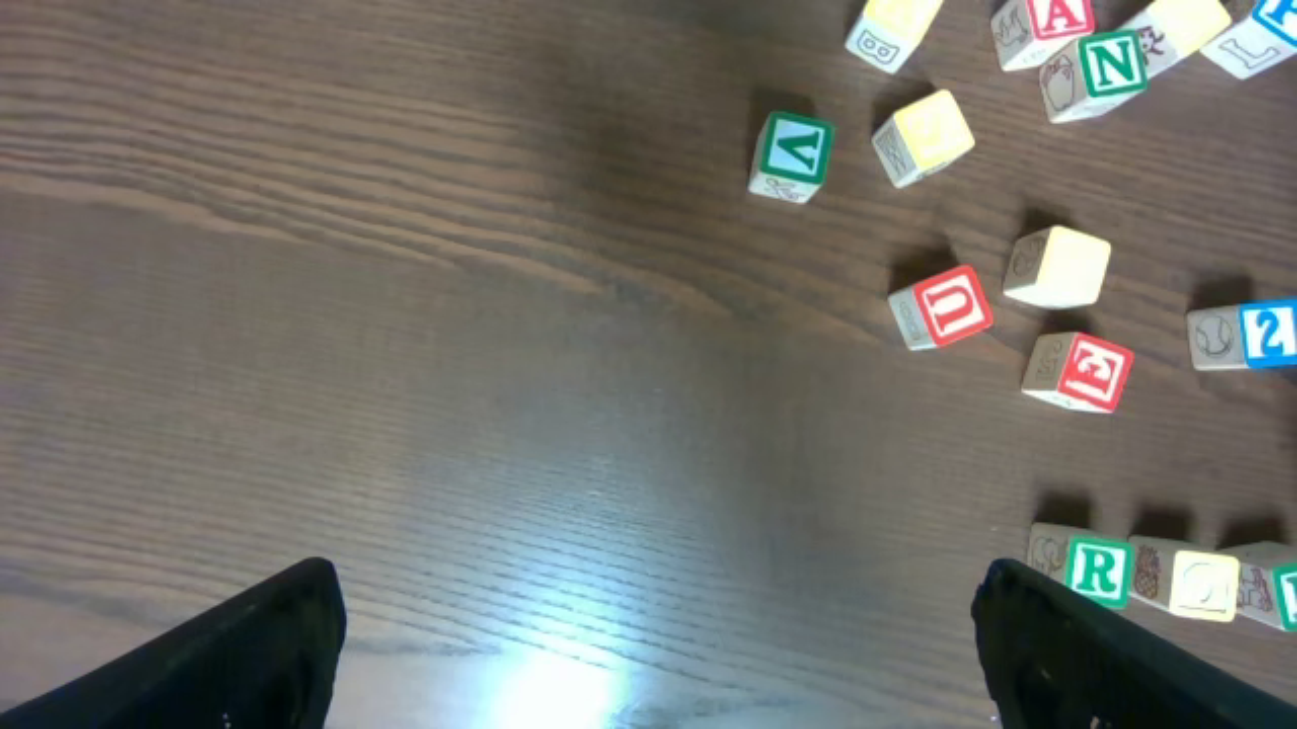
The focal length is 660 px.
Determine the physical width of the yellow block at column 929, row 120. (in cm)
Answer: 2.8 cm
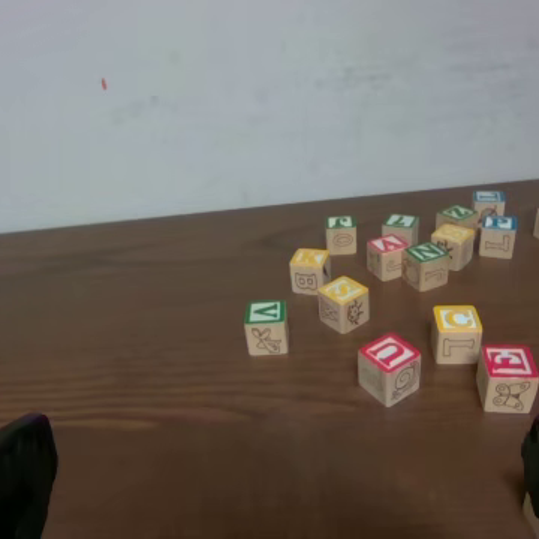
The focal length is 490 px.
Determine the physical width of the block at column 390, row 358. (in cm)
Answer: 4.5 cm
